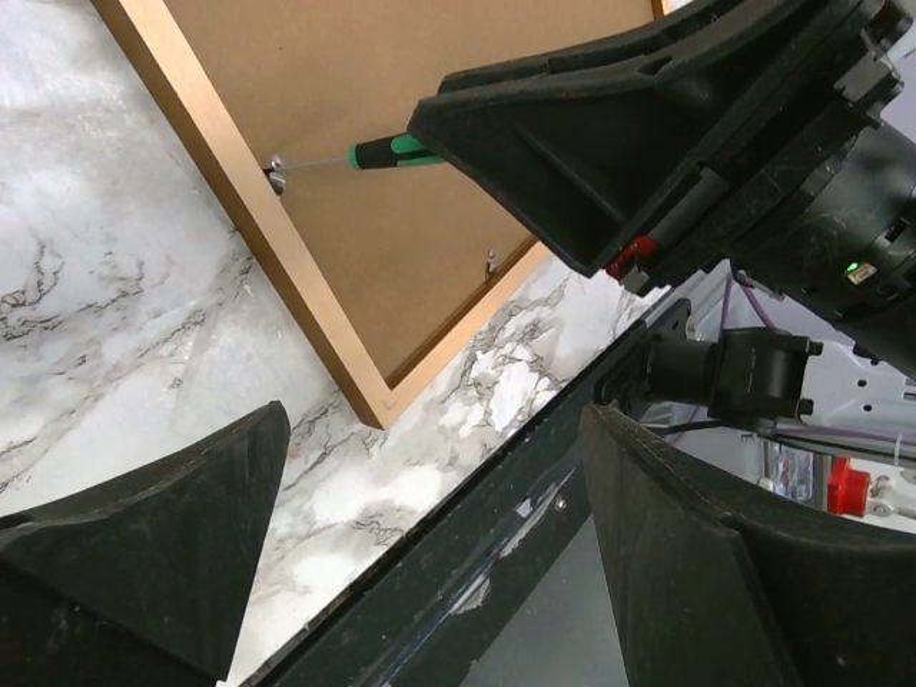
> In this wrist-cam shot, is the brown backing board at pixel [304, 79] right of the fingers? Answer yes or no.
No
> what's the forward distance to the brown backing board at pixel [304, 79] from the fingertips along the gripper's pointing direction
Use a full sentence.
Ignoring sideways offset, the brown backing board at pixel [304, 79] is ahead of the fingertips along the gripper's axis by 17.1 cm.
